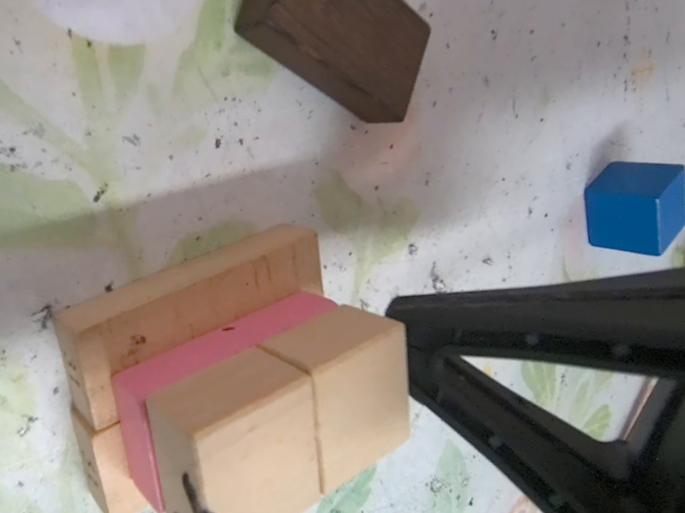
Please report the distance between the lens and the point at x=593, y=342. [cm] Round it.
~13 cm.
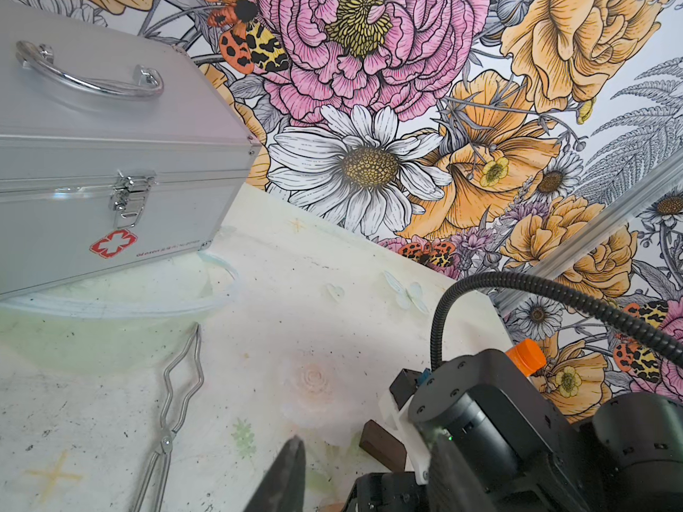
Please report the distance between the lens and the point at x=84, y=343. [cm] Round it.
~33 cm.
